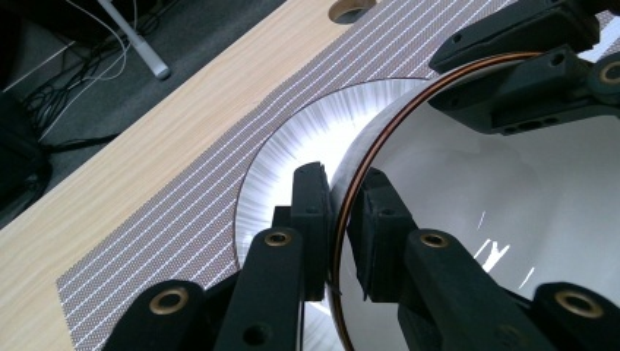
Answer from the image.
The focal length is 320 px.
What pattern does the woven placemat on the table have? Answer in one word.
Stripes
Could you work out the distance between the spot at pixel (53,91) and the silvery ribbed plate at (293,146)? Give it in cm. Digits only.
203
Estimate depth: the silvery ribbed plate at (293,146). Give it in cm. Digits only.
23
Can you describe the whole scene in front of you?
My black gripper fingers are closed around the dark-banded rim of a shiny white dish. Below it, a plate with a ribbed rim sits on a placemat on a light wooden table. Beyond the table edge there is a dark floor with some cables on it.
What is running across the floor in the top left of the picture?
There are cables lying on the dark floor there.
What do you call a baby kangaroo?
A joey
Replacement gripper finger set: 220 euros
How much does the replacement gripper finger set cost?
220 euros
